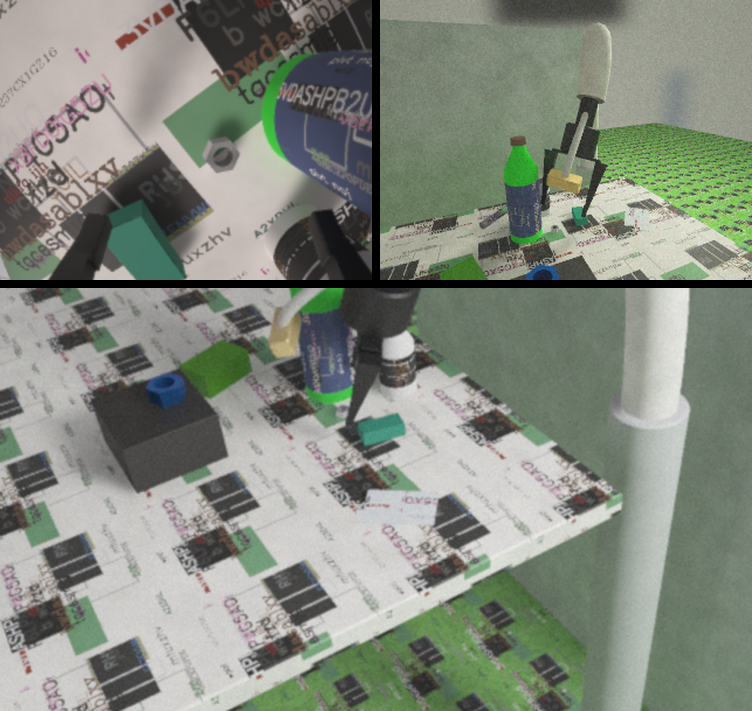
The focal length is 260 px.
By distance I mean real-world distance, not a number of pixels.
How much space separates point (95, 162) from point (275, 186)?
10.4 cm

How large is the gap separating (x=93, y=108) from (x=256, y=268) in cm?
14.9

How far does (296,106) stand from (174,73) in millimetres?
60

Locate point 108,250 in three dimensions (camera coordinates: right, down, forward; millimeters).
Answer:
(-48, 68, 145)

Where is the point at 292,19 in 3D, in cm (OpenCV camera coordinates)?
(5.9, -6.7, 12.5)

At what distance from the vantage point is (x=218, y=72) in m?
0.128

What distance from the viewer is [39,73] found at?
115mm

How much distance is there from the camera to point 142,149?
0.433 ft

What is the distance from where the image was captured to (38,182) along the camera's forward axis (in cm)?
12.8

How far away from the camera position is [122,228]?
0.122 meters

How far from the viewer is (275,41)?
0.127m

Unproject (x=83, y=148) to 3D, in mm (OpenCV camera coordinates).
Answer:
(-53, 5, 127)

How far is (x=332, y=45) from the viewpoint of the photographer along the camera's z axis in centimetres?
13.2

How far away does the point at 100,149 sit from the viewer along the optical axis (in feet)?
0.423

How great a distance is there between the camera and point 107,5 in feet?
0.366
